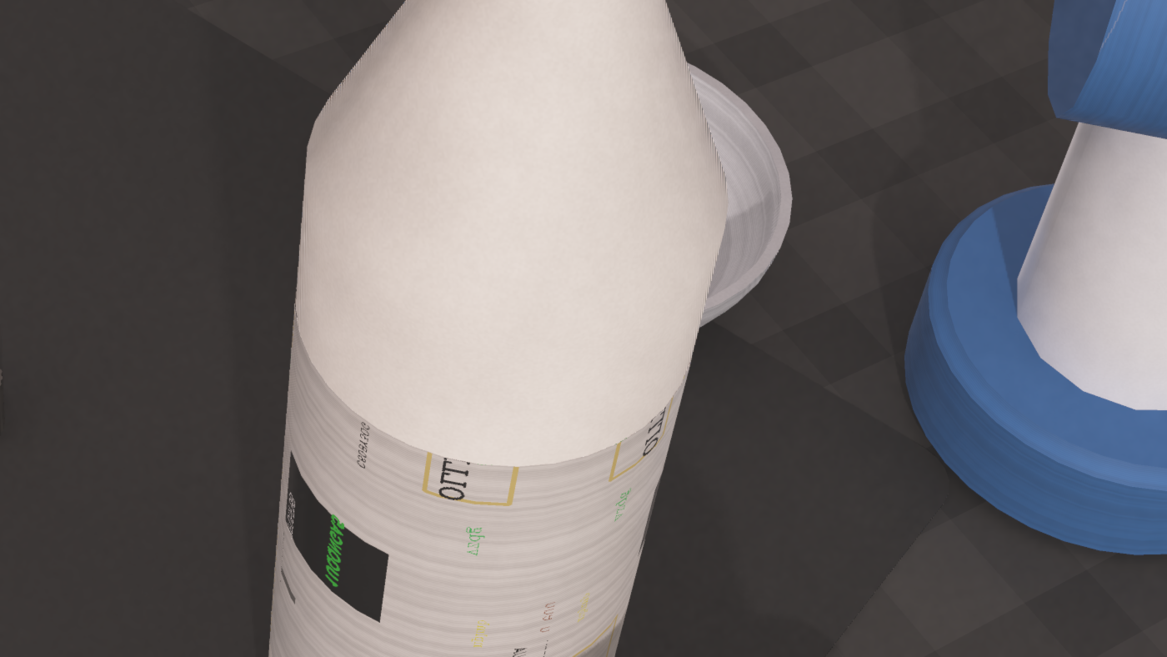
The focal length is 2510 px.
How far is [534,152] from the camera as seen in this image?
1.346 feet

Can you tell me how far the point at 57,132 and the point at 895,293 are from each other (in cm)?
23.8

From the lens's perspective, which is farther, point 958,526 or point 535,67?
point 958,526

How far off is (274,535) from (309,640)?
0.344 ft

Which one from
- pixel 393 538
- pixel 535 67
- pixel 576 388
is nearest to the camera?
pixel 535 67

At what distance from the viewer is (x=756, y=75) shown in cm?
75.5

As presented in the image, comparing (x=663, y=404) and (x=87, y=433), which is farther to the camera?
(x=87, y=433)

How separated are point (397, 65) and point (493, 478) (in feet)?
0.263

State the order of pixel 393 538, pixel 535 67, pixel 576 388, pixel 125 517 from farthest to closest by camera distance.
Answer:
pixel 125 517
pixel 393 538
pixel 576 388
pixel 535 67

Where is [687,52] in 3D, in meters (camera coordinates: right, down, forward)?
(0.031, -0.083, 0.758)

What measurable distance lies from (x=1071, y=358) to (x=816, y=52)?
0.548 feet

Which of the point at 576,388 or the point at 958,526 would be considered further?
the point at 958,526

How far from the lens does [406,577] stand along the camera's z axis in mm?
480

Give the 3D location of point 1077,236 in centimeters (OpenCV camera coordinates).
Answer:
(12.2, -2.3, 61.8)

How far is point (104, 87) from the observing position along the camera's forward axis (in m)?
0.713

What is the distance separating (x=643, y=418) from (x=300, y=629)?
10.2 centimetres

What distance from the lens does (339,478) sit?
47.1cm

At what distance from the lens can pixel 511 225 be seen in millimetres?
416

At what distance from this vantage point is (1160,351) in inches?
24.46

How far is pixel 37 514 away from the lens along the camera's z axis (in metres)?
0.613

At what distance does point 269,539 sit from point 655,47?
24.3cm

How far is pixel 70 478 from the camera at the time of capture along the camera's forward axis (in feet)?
2.039

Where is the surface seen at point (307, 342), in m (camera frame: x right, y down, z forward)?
(-0.051, 0.003, 0.461)
